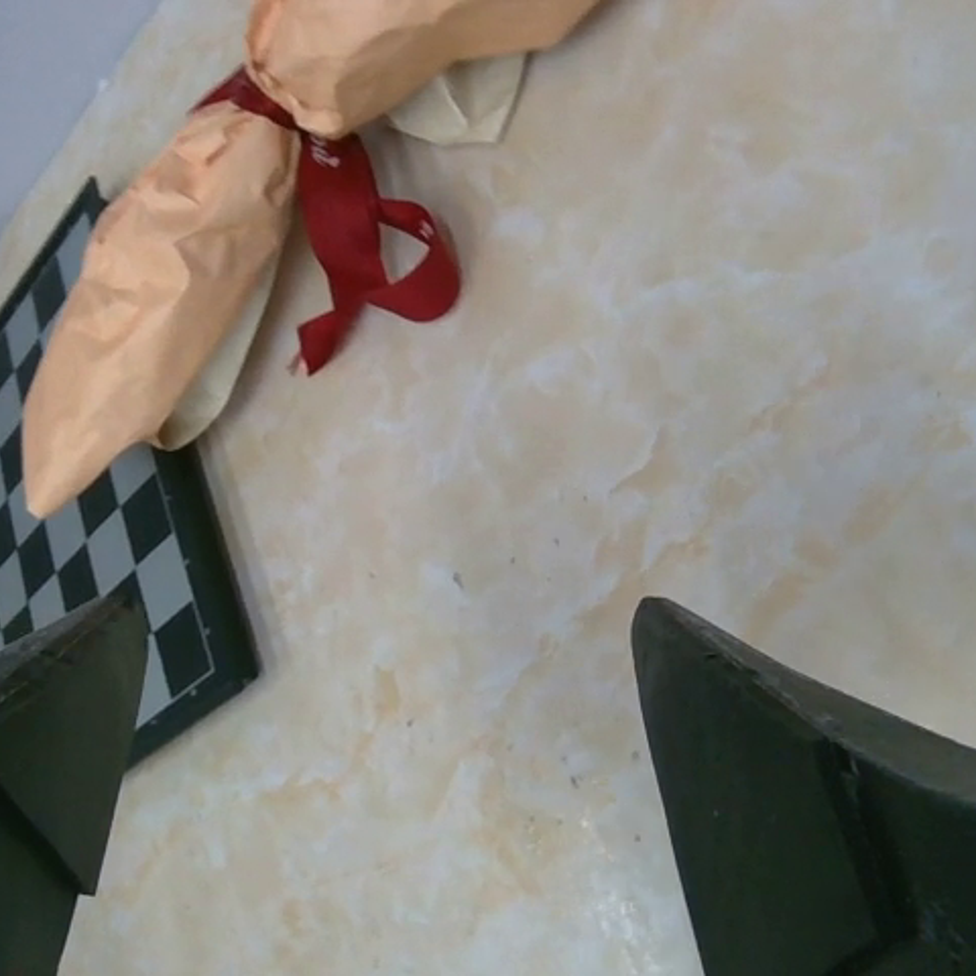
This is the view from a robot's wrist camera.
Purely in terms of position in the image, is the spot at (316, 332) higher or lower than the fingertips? higher
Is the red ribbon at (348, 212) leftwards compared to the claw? yes
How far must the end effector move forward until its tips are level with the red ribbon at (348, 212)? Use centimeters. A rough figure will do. 22
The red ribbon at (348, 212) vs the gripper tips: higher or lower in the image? higher
